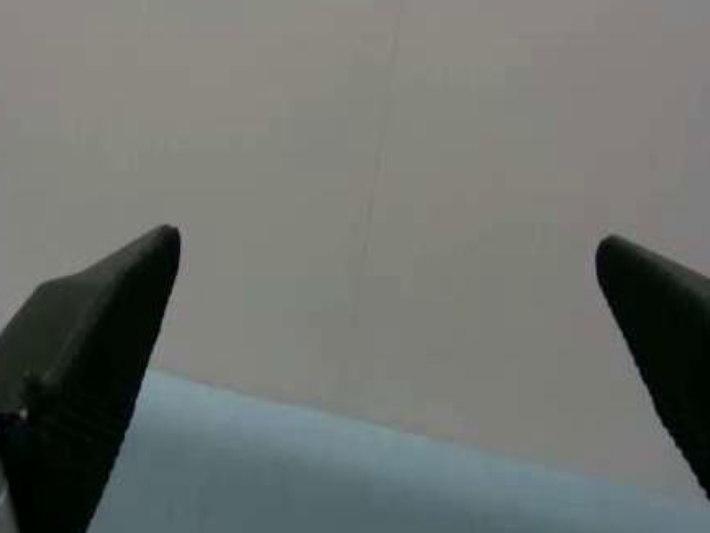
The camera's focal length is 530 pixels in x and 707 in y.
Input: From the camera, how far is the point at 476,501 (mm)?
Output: Around 656 mm.
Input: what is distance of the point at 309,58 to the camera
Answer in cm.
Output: Approximately 71.4 cm.
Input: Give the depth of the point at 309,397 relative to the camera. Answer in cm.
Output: I'd estimate 70.3 cm.
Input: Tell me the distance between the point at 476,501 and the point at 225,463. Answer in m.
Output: Around 0.306 m.
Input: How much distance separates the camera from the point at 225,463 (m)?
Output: Maybe 0.630 m.
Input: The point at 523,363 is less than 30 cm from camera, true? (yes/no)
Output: no
